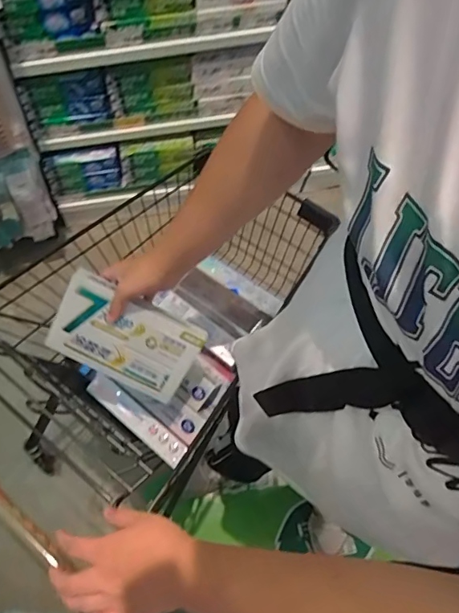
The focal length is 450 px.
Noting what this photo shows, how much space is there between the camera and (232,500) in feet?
4.197

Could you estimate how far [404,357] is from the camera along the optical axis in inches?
12.78

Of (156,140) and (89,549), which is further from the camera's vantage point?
(156,140)

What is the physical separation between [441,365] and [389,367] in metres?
0.049

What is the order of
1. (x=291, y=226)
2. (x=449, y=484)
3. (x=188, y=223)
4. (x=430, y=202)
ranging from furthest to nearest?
(x=291, y=226) → (x=188, y=223) → (x=449, y=484) → (x=430, y=202)

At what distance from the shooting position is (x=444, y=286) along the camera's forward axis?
27.0cm

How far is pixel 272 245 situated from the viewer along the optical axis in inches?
41.24

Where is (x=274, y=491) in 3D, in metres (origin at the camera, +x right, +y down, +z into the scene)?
(0.122, 0.549, 1.314)

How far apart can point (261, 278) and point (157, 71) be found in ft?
2.124

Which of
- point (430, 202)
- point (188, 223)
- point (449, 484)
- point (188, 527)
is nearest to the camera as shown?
point (430, 202)

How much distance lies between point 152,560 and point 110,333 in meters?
0.358

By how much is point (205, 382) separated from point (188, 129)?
3.155 feet

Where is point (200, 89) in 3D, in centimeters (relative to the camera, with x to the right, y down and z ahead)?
(-10.2, -60.8, 136.7)

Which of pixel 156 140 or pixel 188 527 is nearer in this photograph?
pixel 188 527

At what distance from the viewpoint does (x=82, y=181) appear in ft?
4.852

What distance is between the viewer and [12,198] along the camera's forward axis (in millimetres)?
1272

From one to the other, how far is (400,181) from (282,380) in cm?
26.0

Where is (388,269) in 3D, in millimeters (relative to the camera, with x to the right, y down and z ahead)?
(90, -19, 294)

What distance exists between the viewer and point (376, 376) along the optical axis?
0.345m

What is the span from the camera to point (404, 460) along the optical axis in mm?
340

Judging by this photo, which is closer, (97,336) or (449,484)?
(449,484)

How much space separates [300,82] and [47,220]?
120.5 cm

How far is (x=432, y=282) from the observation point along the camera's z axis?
0.876 ft
